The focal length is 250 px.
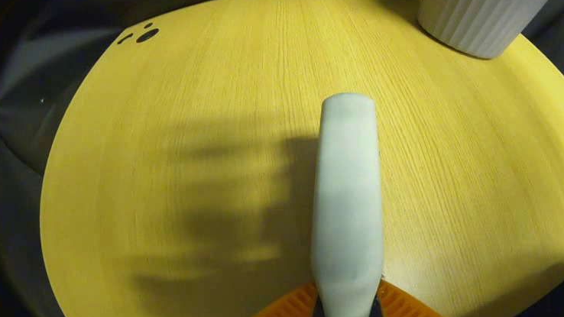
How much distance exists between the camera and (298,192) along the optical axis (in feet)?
0.66

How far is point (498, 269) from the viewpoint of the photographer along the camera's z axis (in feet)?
0.45

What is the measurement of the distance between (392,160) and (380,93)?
94 millimetres

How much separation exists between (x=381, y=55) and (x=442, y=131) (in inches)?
5.75

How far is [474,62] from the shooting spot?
0.27 metres

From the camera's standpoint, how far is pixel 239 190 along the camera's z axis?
0.688 ft

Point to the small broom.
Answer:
(347, 197)

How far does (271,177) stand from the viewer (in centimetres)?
21.2

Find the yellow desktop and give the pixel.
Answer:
[200, 121]

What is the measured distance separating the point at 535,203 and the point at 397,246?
185mm

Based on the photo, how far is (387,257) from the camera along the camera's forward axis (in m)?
0.17

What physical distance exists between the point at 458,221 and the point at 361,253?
138 mm

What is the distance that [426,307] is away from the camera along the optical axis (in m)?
0.08

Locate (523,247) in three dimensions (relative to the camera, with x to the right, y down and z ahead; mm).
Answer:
(235, 102, 137)

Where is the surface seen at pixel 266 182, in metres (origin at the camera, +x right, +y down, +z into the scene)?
(-0.014, 0.023, 0.210)

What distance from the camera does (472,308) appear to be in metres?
0.12

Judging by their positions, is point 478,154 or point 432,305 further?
point 478,154

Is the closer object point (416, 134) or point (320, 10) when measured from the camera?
point (416, 134)

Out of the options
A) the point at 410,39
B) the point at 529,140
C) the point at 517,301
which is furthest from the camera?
the point at 410,39
